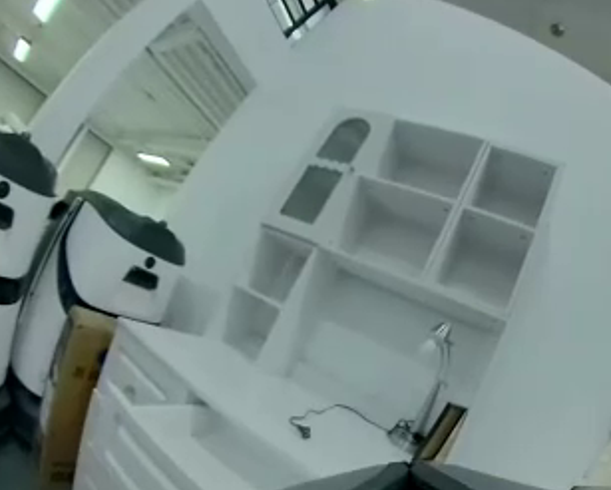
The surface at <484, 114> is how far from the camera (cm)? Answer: 132.5 centimetres
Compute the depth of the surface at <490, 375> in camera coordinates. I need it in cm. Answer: 65.4 centimetres
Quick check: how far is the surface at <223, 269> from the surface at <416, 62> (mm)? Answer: 1633 millimetres
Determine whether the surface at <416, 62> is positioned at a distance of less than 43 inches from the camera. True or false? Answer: false
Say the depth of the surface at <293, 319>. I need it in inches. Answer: 42.9 inches
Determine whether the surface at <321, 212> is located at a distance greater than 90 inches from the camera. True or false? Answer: false
